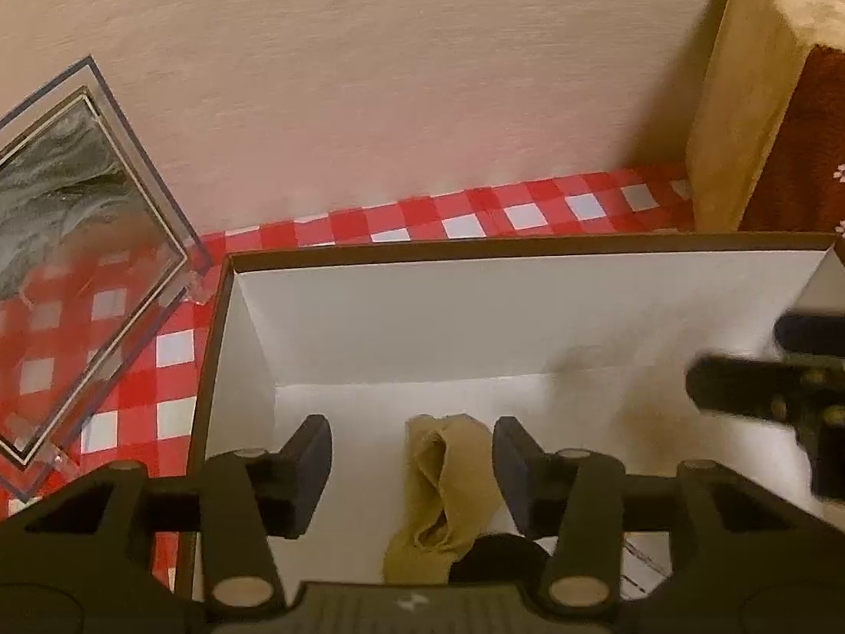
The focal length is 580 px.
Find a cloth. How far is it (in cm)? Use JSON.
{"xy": [452, 496], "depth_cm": 27.2}
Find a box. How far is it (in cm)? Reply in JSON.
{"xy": [572, 336], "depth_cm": 31.9}
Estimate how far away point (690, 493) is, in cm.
8.1
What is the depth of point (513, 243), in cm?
26.7
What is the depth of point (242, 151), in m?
0.401
